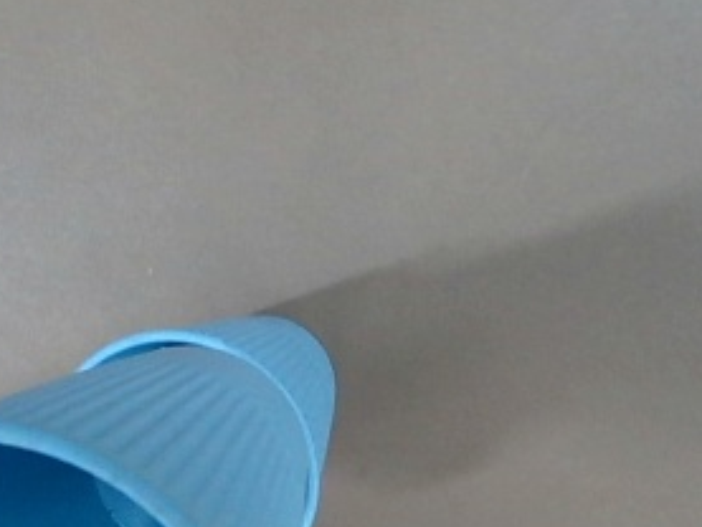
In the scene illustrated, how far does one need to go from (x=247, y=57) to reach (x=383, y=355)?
0.410 ft

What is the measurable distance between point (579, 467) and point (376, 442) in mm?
77

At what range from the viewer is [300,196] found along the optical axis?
0.374 metres

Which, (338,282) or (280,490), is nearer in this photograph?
(280,490)

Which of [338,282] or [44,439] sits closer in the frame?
[44,439]

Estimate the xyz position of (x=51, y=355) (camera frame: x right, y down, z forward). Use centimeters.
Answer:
(-12.2, 3.8, 39.7)

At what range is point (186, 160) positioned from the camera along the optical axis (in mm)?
379

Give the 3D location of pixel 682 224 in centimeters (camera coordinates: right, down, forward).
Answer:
(11.9, -1.4, 35.4)

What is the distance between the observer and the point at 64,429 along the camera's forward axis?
141mm

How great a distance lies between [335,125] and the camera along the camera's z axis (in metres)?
0.369

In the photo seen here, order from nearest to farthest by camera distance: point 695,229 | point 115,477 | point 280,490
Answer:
point 115,477, point 280,490, point 695,229

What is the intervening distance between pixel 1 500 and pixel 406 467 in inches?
8.13

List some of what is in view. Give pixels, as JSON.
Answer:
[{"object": "standing cup", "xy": [274, 383]}]

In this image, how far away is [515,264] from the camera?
36.6 centimetres

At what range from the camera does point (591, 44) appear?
352mm

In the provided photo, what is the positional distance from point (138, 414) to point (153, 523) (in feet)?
0.287

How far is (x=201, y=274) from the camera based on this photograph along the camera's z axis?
0.384 meters

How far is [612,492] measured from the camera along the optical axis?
371mm
